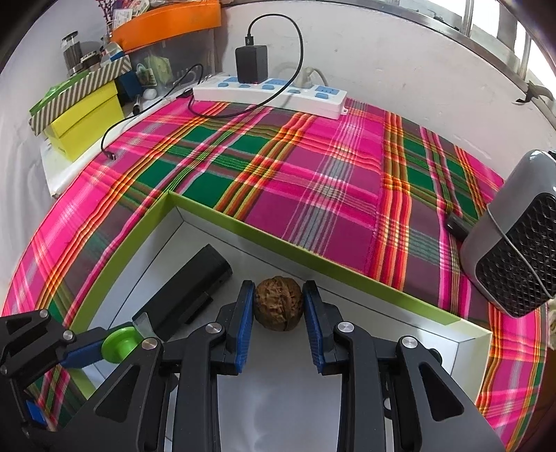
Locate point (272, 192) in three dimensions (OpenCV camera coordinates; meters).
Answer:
(-0.003, -0.033, 0.175)

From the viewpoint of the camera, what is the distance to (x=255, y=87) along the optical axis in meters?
0.269

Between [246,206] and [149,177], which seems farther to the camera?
[149,177]

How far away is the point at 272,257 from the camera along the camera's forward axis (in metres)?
0.128

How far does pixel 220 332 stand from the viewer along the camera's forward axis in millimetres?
75

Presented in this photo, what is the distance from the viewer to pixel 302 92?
0.255 metres

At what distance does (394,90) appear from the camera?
0.291 meters

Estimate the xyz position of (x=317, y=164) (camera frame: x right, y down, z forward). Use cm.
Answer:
(4.0, -6.7, 19.9)

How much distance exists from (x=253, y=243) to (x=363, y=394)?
0.098m

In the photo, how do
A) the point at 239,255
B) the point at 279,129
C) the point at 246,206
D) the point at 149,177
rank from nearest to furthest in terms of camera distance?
the point at 239,255, the point at 246,206, the point at 149,177, the point at 279,129

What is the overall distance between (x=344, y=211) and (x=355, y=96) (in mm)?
327

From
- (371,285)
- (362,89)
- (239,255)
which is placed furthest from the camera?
(362,89)

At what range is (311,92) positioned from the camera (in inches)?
10.14

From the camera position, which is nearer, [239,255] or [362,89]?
[239,255]

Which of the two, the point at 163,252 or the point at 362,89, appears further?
the point at 362,89

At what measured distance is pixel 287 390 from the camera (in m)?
0.097

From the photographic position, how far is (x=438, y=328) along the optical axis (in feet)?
0.324

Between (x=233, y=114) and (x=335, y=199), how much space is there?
188mm

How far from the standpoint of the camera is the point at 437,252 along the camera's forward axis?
0.146 meters

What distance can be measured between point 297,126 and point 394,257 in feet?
0.627

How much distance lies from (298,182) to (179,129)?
19.2 cm

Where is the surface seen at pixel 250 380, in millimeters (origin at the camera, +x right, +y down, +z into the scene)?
(-15, 84, 100)

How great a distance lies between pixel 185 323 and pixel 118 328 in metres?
0.044
